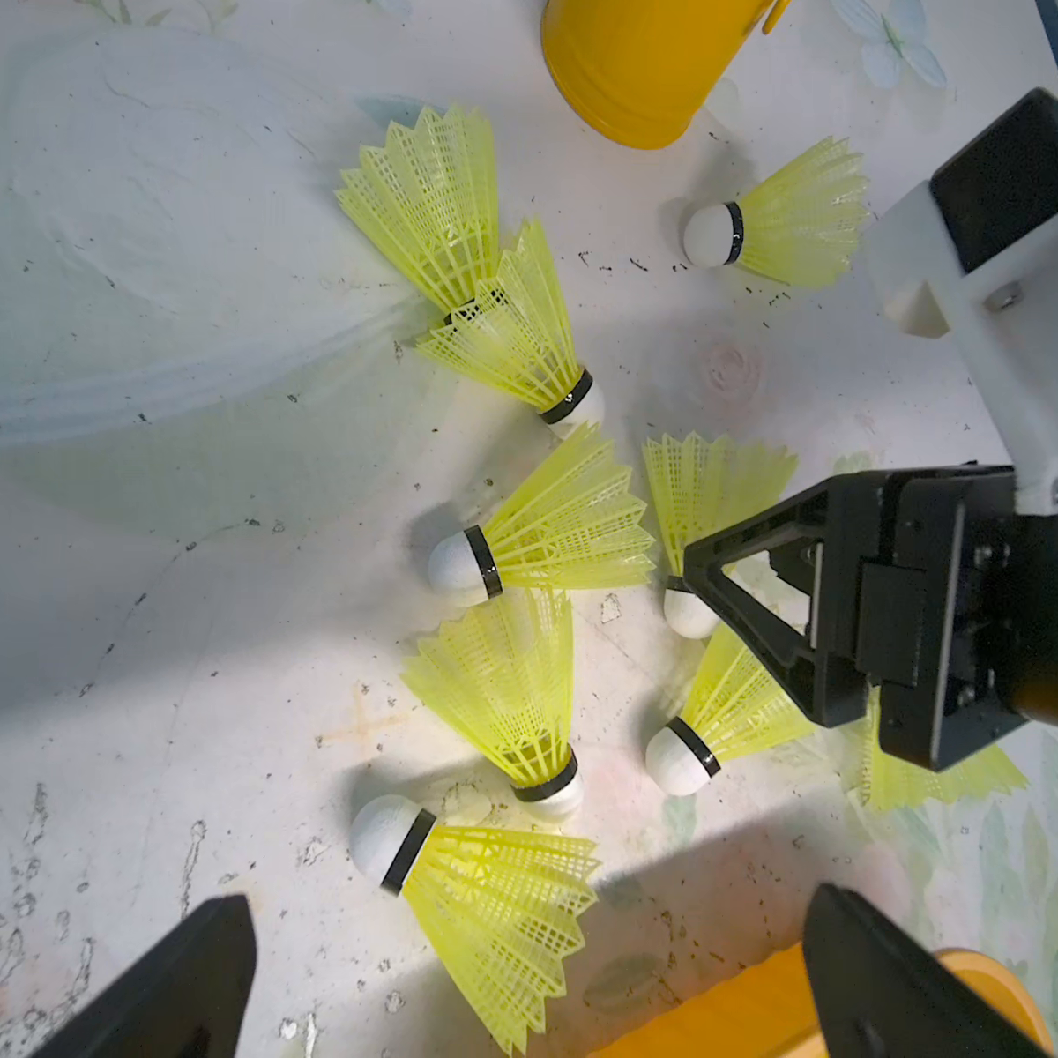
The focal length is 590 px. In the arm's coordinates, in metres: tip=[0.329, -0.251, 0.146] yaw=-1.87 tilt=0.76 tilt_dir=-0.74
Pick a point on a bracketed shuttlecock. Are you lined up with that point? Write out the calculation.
Bracketed shuttlecock: at (490, 674)
Where the gripper would land if lowered vertically: (391, 784)
Offset right in the image ≈ 0.021 m
Offset up in the image ≈ 0.036 m
Image right, in the arm's axes = (cos(yaw), sin(yaw)) = (cos(-1.87), sin(-1.87)) = (-0.295, -0.956)
Image up, in the arm's axes = (-sin(yaw), cos(yaw)) = (0.956, -0.295)
Move = offset right × image right + offset up × image up = 0.021 × (-0.295, -0.956) + 0.036 × (0.956, -0.295) = (0.028, -0.031) m
Target = tip + move = (0.329, -0.251) + (0.028, -0.031) = (0.357, -0.282) m
Distance to move = √(0.028² + (-0.031)²) = 0.042 m
Lined up (within 0.02 m)? 0.042 ≥ 0.02, so no
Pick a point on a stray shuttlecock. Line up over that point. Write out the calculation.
Stray shuttlecock: at (714, 482)
Where the gripper would land if lowered vertically: (391, 784)
Offset right in the image ≈ 0.116 m
Offset up in the image ≈ 0.108 m
Image right, in the arm's axes = (cos(yaw), sin(yaw)) = (cos(-1.87), sin(-1.87)) = (-0.295, -0.956)
Image up, in the arm's axes = (-sin(yaw), cos(yaw)) = (0.956, -0.295)
Move = offset right × image right + offset up × image up = 0.116 × (-0.295, -0.956) + 0.108 × (0.956, -0.295) = (0.069, -0.143) m
Target = tip + move = (0.329, -0.251) + (0.069, -0.143) = (0.398, -0.394) m
Distance to move = √(0.069² + (-0.143)²) = 0.159 m
Lined up to begin with (within 0.02 m)? 0.159 ≥ 0.02, so no
